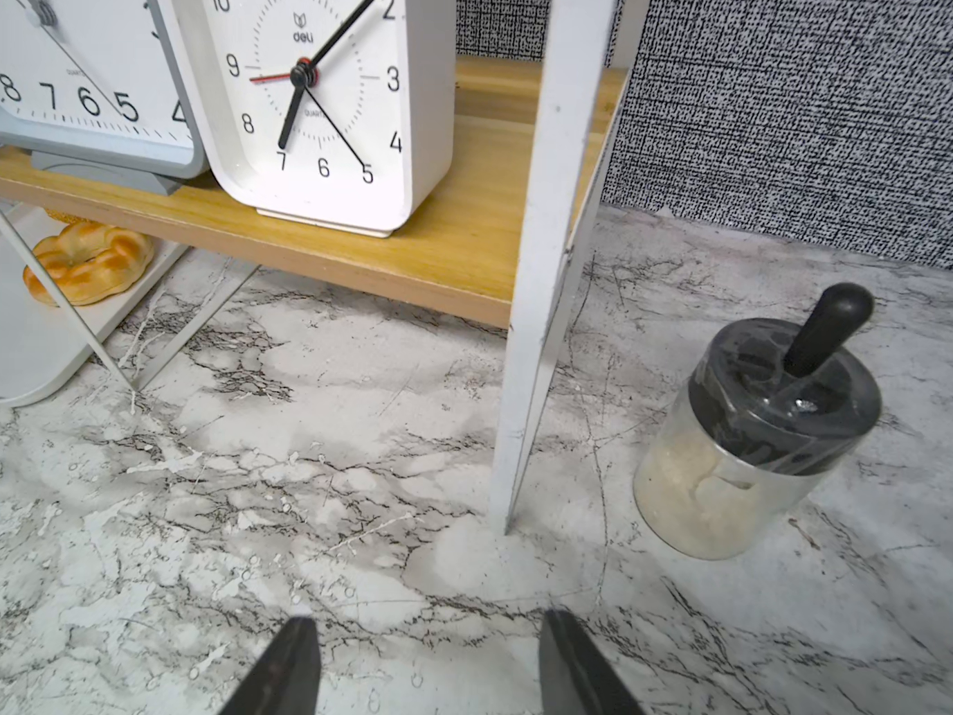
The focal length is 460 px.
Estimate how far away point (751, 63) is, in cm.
39.4
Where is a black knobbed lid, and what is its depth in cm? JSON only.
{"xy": [751, 443], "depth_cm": 18.9}
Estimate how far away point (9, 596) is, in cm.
26.4
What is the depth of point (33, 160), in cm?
22.5
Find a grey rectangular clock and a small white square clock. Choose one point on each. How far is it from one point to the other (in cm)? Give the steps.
Grey rectangular clock: at (67, 68), depth ≈ 19.5 cm
Small white square clock: at (320, 98), depth ≈ 15.8 cm
Gap across the image ≈ 12.0 cm
Depth gap = 19.5 − 15.8 = 3.7 cm
Straight-line distance = √(gap across the image² + depth gap²) = √(12.0² + 3.7²) = 12.6 cm
